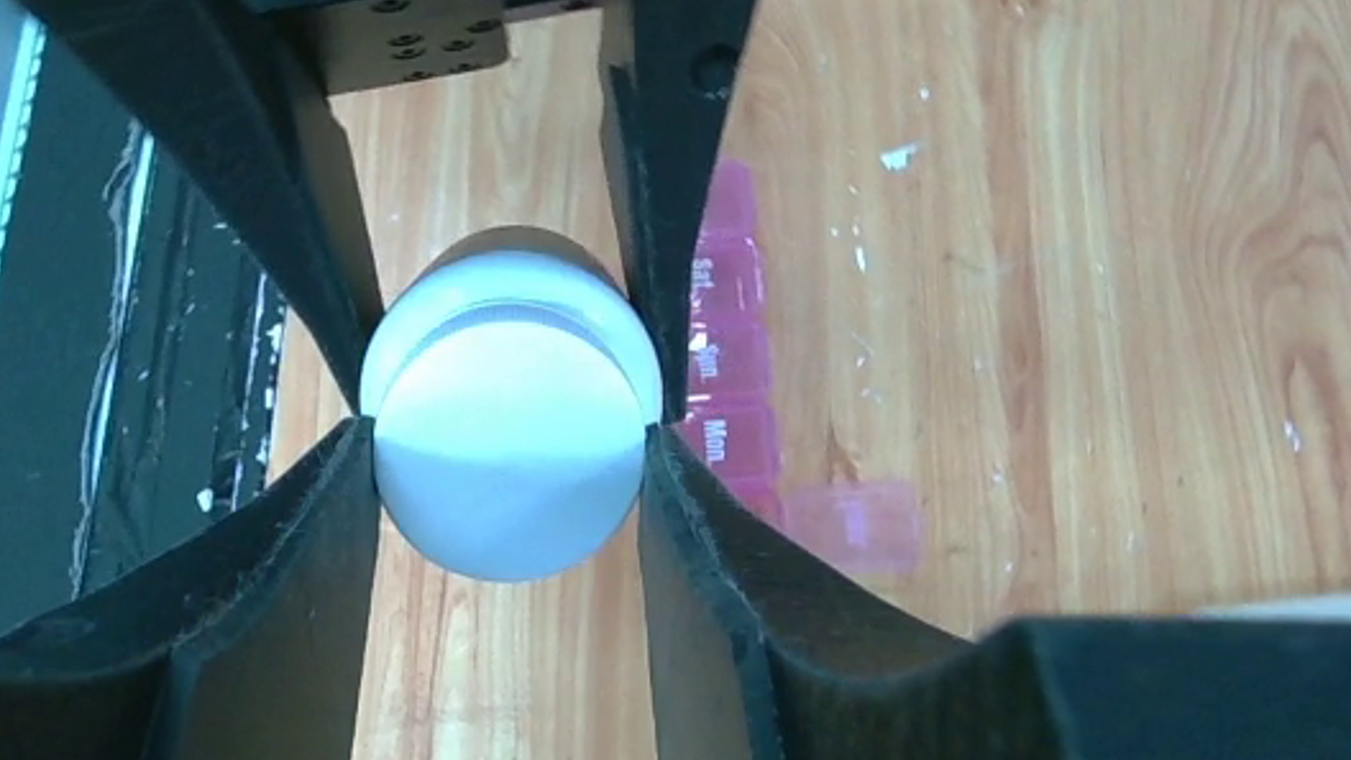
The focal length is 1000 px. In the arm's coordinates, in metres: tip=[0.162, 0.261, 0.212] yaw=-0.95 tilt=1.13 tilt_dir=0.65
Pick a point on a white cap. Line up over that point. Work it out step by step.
White cap: pixel (507, 390)
Going straight down, the gripper lands at: (512, 451)
Gap right in the picture ~ 0.001 m
Gap up in the picture ~ 0.007 m
Picture right, in the arm's axes = (cos(yaw), sin(yaw)) = (cos(-0.95), sin(-0.95)) = (0.582, -0.813)
Picture up, in the arm's axes = (-sin(yaw), cos(yaw)) = (0.813, 0.582)
Move = gap right * picture right + gap up * picture up = 0.001 * (0.582, -0.813) + 0.007 * (0.813, 0.582) = (0.006, 0.003) m
Target = tip + move = (0.162, 0.261) + (0.006, 0.003) = (0.168, 0.264) m
Length of the move = sqrt(0.006**2 + 0.003**2) = 0.007 m
Lined up before moving (within 0.02 m)? 0.007 < 0.02, so yes
